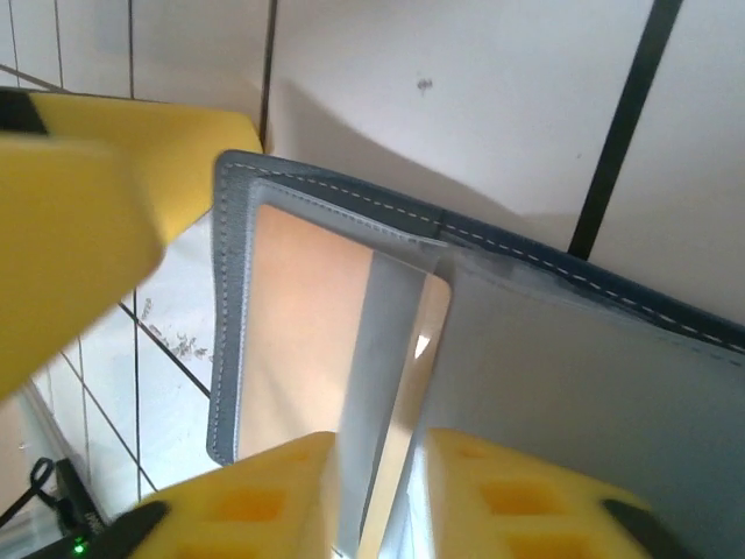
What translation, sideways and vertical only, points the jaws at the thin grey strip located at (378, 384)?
The end effector points straight at the thin grey strip located at (378, 384) after shifting 0.001 m to the left and 0.004 m up.

